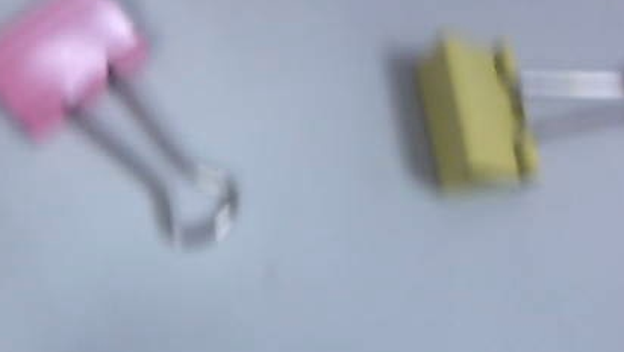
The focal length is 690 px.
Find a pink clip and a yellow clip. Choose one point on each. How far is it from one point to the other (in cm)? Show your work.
Pink clip: at (44, 66), depth ≈ 11.0 cm
Yellow clip: at (482, 140), depth ≈ 11.2 cm
Difference in the image plane ≈ 7.1 cm
Depth difference = 11.2 − 11.0 = 0.2 cm
Straight-line distance = √(difference in the image plane² + depth difference²) = √(7.1² + 0.2²) = 7.1 cm
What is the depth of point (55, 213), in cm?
11.1
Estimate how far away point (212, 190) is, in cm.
11.3
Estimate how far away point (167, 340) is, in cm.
10.8
